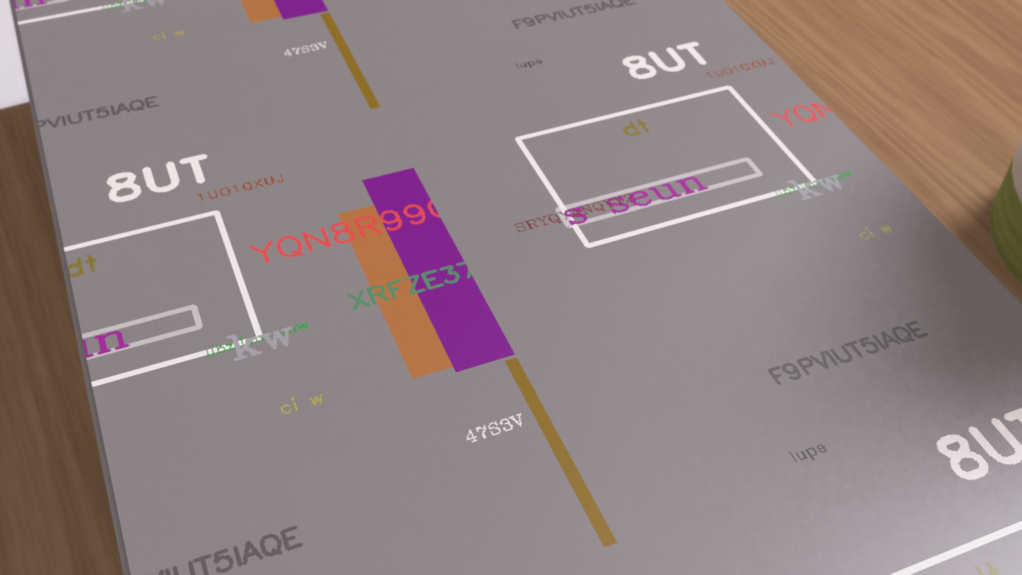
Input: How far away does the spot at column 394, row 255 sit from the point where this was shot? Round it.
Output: Around 19 centimetres
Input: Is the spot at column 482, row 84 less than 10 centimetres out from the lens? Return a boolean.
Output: False
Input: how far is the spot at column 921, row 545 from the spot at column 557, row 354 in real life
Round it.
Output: Around 6 centimetres
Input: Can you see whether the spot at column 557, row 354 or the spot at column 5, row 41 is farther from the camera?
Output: The spot at column 5, row 41
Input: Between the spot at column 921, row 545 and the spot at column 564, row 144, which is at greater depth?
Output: The spot at column 564, row 144
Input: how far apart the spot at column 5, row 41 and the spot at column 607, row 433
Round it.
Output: Around 21 centimetres
